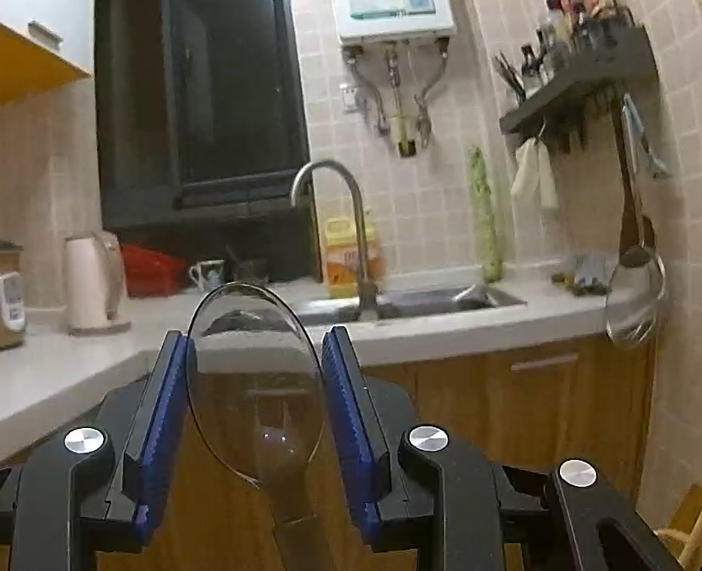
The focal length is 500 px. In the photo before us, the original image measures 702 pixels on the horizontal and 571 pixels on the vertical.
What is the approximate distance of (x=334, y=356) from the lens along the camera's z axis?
4.49 inches

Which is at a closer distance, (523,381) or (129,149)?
(523,381)

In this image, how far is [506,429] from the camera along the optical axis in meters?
0.924

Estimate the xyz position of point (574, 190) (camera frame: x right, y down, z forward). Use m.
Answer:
(0.591, -0.225, 1.206)

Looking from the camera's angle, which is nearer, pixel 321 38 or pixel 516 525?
pixel 516 525

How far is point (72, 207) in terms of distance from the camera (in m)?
1.301

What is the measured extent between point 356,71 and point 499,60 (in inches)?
18.75

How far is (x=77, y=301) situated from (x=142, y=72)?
0.895m

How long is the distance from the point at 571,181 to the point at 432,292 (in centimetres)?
47.8

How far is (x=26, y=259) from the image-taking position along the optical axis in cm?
121.8

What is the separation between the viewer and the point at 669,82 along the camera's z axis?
0.719 meters

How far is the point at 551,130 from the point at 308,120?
0.707 meters

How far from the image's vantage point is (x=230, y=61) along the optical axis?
1.473 m

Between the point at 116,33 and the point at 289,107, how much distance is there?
71.7 centimetres

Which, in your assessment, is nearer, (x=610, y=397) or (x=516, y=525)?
(x=516, y=525)

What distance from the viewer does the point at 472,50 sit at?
137.9 centimetres

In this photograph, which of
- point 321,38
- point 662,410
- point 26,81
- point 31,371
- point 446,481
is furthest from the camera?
point 321,38

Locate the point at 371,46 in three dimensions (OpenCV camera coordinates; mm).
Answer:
(80, -689, 1351)

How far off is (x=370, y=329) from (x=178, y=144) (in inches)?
37.35

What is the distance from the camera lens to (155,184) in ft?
4.982

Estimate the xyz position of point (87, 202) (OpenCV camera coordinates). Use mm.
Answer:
(-810, -245, 1387)

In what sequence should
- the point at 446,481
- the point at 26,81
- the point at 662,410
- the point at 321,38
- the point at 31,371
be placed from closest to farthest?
the point at 446,481
the point at 31,371
the point at 662,410
the point at 26,81
the point at 321,38

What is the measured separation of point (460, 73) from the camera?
54.94 inches
